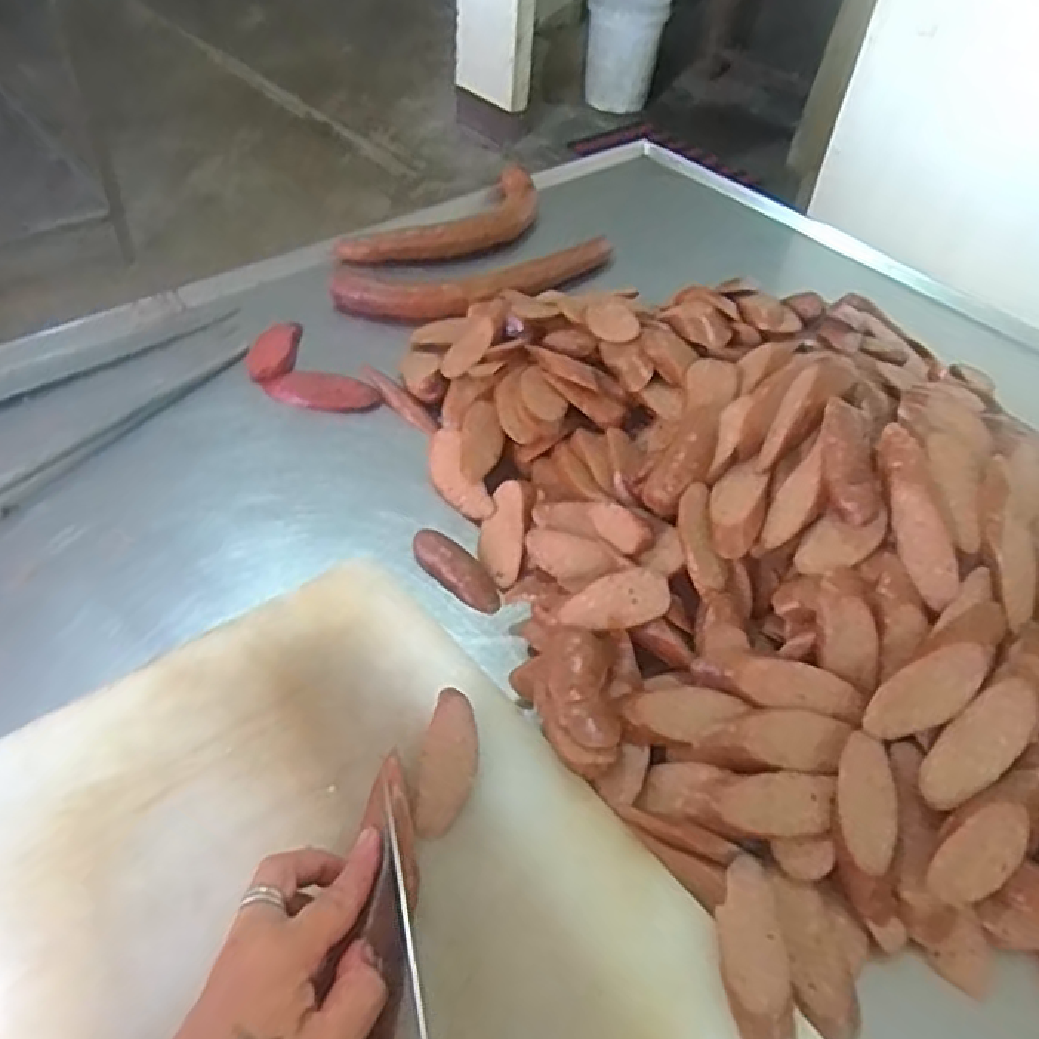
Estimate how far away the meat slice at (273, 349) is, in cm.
75.8
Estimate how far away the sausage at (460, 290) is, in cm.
84.8
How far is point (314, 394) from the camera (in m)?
0.720
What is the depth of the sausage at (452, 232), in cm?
93.1
